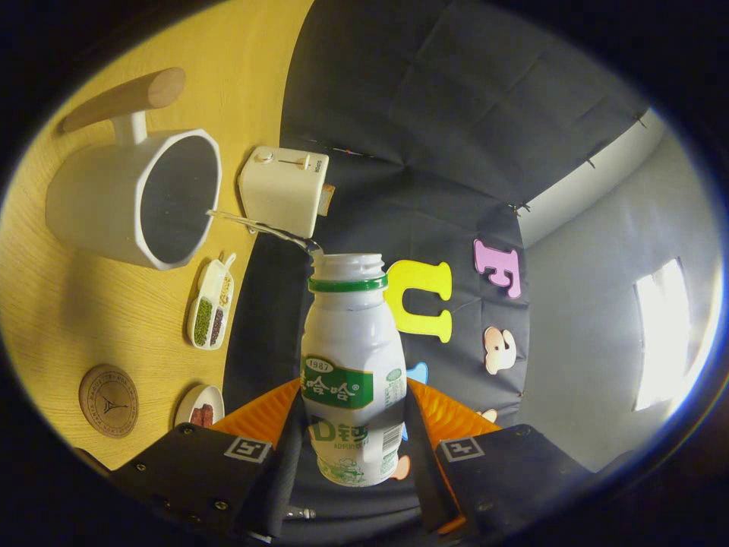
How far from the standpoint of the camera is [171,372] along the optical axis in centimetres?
21.9

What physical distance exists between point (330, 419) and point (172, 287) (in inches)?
10.36

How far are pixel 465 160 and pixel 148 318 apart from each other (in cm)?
97.6

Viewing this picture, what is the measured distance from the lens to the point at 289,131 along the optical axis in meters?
0.681

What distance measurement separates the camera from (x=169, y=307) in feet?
0.751

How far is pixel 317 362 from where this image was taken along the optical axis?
0.098 meters

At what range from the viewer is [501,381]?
2.558 feet

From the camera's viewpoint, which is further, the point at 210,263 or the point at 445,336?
the point at 445,336

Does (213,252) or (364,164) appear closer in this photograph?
(213,252)

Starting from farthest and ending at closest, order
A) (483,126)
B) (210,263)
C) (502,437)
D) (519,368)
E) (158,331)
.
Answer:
(519,368)
(483,126)
(210,263)
(158,331)
(502,437)

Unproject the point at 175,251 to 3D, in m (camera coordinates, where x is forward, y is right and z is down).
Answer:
(0.112, -0.107, -0.016)

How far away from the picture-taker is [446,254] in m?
0.842

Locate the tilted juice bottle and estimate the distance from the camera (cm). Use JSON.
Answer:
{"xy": [352, 380], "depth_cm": 9.4}

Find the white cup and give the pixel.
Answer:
(117, 205)

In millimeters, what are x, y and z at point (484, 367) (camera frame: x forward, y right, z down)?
(773, 443, 386)

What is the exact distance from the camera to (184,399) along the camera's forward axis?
0.234 m

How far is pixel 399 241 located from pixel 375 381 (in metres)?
0.741

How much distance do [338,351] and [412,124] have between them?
2.647 ft

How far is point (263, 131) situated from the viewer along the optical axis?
0.435 metres
